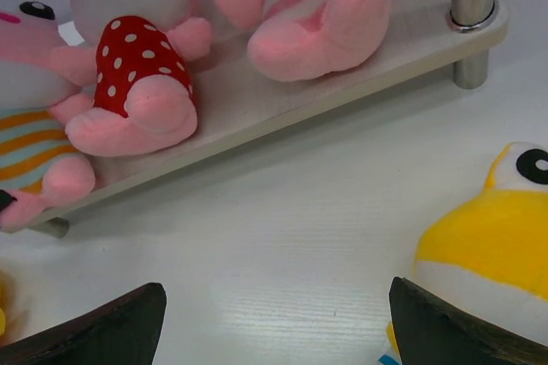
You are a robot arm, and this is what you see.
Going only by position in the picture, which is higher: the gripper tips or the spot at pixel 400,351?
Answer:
The gripper tips
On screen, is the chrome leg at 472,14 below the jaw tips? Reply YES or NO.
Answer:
NO
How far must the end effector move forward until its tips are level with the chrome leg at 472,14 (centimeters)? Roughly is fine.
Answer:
Approx. 18 centimeters
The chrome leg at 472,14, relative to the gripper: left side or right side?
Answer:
Right
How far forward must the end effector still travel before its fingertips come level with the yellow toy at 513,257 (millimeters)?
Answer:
Approx. 31 millimeters
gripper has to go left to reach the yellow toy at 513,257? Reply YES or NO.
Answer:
NO
